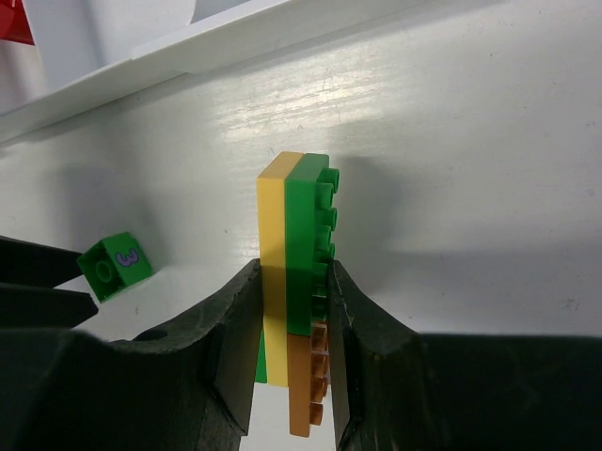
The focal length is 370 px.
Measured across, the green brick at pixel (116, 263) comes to 3.6 cm.
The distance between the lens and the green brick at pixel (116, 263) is 21.4 cm.
